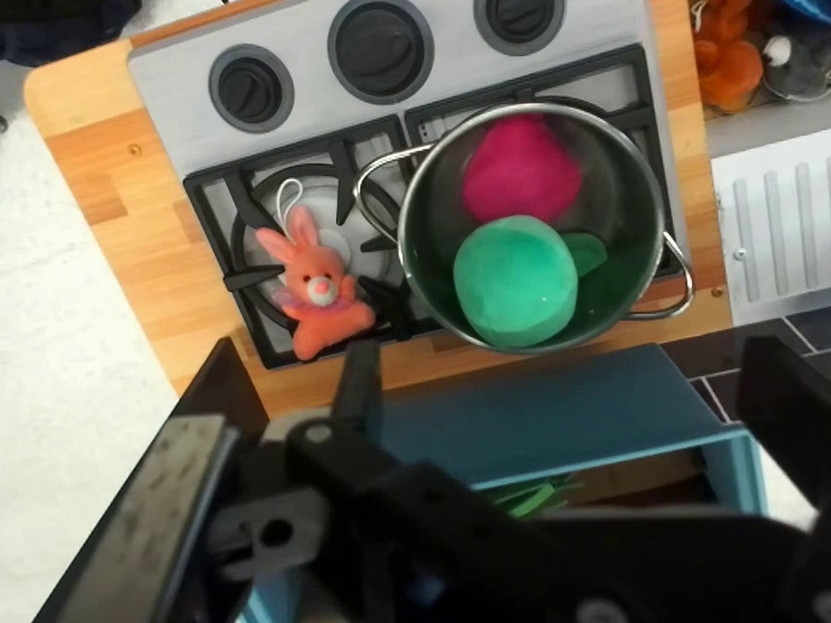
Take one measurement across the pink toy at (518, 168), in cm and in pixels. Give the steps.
Actual size ≈ 5.9 cm
Edge pixels: (465, 168), (580, 168)
Apparent size = 580 − 465 = 115 px
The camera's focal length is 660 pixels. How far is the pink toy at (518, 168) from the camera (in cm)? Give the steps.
Distance from the camera = focal length × actual size ÷ apparent size = 660 × 5.9 ÷ 115 = 33.9 cm
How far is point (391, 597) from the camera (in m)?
0.100
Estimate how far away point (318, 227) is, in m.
0.418
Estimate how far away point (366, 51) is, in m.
0.368
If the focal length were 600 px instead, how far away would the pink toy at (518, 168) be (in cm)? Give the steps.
Distance from the camera = focal length × actual size ÷ apparent size = 600 × 5.9 ÷ 115 = 30.8 cm
